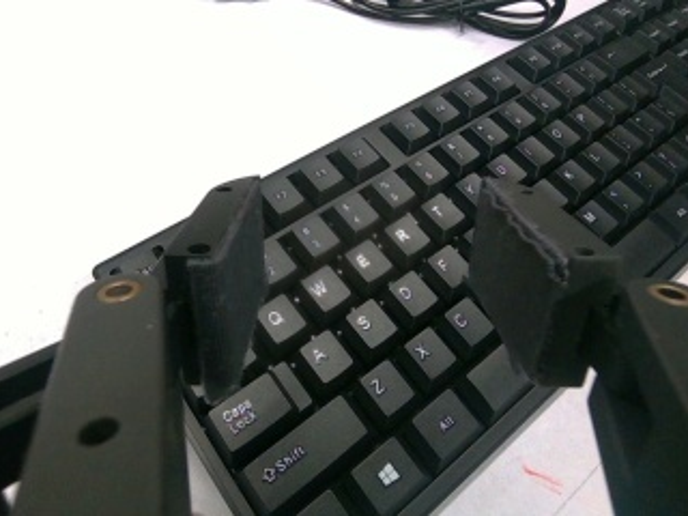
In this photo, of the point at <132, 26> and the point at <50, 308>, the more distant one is the point at <132, 26>.
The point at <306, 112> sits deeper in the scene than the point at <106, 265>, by 7.2 centimeters.
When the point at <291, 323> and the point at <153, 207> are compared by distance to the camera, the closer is the point at <291, 323>.
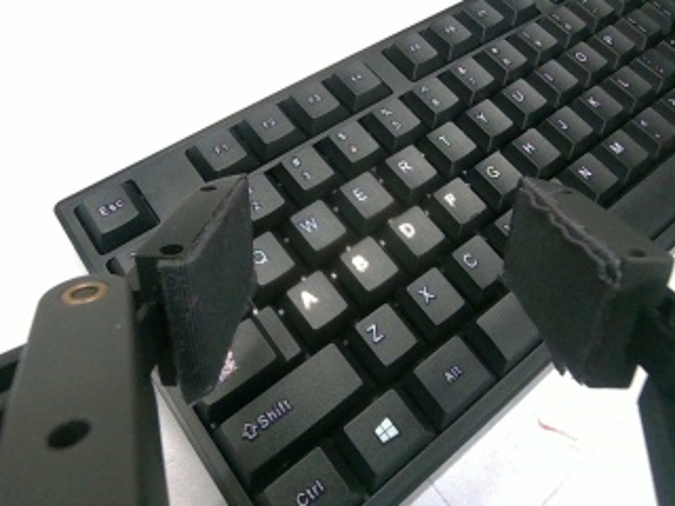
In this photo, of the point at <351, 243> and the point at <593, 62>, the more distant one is the point at <593, 62>.
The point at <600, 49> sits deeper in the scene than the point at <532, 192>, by 8.9 centimeters.
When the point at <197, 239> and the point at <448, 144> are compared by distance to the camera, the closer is the point at <197, 239>.
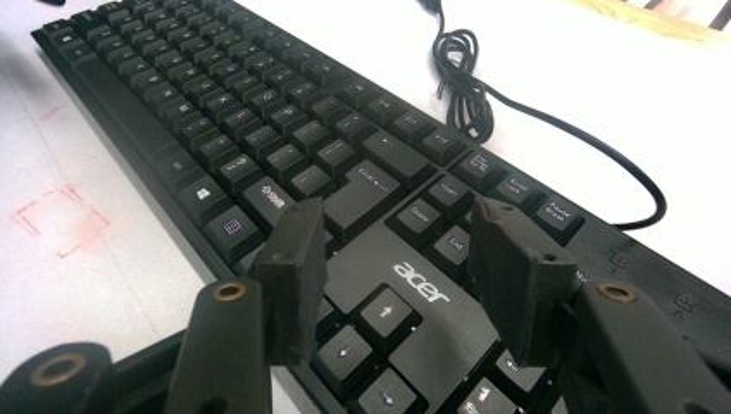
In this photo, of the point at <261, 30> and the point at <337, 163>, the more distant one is the point at <261, 30>.
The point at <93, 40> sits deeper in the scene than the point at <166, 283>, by 9.0 centimeters.
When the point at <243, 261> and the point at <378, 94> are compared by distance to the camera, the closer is the point at <243, 261>.
